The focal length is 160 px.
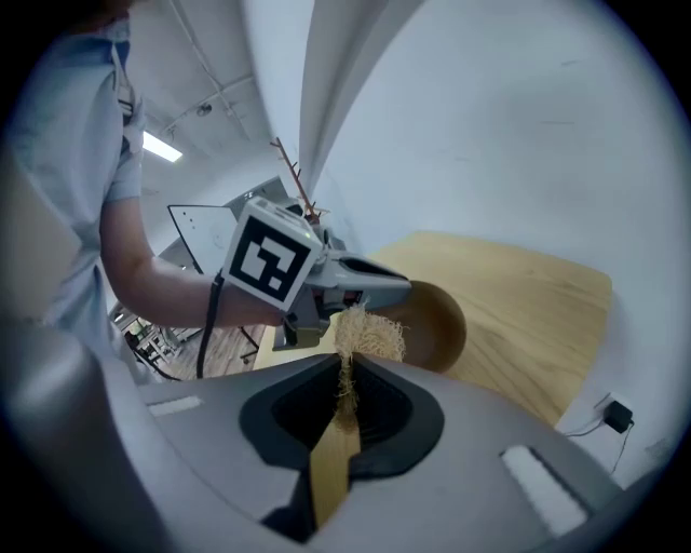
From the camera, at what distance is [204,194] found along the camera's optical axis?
2596mm

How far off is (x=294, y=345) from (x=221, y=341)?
285.0cm

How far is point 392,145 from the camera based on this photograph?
18.05 inches

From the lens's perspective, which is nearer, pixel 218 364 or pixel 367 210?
pixel 367 210

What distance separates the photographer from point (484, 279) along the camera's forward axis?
0.788 ft

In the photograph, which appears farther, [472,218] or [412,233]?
[412,233]

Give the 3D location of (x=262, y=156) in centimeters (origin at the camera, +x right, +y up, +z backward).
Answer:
(-168.4, 234.5, -262.9)

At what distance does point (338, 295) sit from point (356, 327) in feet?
0.138

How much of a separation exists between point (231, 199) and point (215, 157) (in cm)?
102.8

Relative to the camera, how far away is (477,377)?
131 millimetres

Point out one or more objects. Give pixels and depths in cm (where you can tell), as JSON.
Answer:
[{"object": "bowl", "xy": [436, 323]}, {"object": "scrubber", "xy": [365, 329], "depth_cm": 12.0}]

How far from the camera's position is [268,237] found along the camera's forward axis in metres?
0.103

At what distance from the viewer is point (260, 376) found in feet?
0.217

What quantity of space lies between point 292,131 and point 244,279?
1302 mm

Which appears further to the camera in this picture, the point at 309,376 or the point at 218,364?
the point at 218,364

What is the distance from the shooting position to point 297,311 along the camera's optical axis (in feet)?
0.426

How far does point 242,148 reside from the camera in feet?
8.129

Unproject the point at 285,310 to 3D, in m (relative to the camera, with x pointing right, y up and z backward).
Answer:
(-0.049, -0.030, -0.123)
